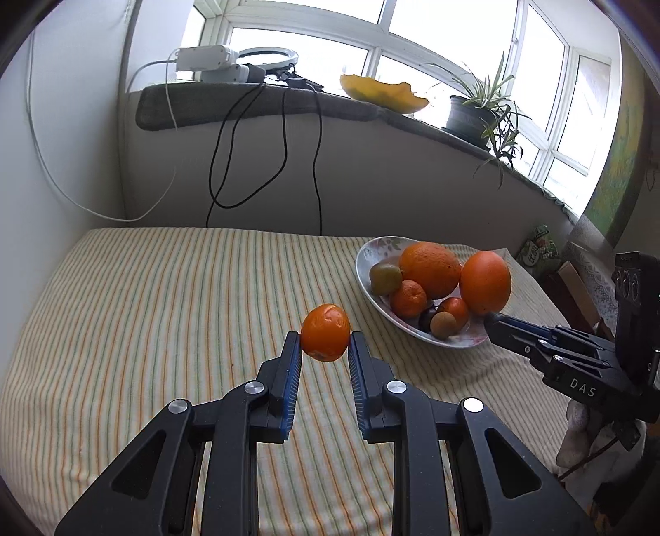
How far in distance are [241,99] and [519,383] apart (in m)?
0.551

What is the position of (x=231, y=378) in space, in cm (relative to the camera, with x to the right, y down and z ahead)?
(-7.1, 7.9, 17.3)

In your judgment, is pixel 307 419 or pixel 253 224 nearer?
pixel 307 419

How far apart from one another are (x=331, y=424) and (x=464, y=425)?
0.125 metres

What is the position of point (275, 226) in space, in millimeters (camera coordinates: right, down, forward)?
(-97, -93, 484)

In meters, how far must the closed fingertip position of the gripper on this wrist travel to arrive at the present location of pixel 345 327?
0.020

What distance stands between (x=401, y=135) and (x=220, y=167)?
13.11 inches

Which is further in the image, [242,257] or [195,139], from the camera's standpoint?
[195,139]

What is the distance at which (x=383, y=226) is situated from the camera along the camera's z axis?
0.549 metres

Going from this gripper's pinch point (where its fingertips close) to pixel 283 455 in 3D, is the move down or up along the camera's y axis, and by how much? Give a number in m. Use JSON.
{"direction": "down", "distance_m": 0.084}

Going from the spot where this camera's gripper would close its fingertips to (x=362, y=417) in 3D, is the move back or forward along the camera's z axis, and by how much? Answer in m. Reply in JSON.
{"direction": "back", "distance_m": 0.058}

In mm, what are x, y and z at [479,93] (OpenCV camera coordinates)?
(409, -481, 450)

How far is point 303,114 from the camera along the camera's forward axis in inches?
13.93

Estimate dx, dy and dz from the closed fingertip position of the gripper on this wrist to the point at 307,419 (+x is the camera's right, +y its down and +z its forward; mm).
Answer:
(-13, 69, 29)

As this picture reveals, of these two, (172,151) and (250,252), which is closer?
(250,252)

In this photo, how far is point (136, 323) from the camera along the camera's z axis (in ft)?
0.588

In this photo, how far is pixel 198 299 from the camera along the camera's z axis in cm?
22.2

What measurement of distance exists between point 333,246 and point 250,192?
0.644 ft

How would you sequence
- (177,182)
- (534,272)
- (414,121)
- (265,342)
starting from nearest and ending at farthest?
(265,342) < (177,182) < (414,121) < (534,272)

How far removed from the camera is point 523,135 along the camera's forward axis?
1176 millimetres

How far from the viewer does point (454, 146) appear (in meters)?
0.446

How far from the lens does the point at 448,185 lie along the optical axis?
0.509m

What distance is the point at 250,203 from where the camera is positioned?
17.12 inches

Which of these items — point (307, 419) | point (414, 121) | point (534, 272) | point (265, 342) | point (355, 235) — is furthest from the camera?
point (534, 272)

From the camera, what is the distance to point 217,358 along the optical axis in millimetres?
182

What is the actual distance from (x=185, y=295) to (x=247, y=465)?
210 mm

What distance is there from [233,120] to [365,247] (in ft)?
0.963
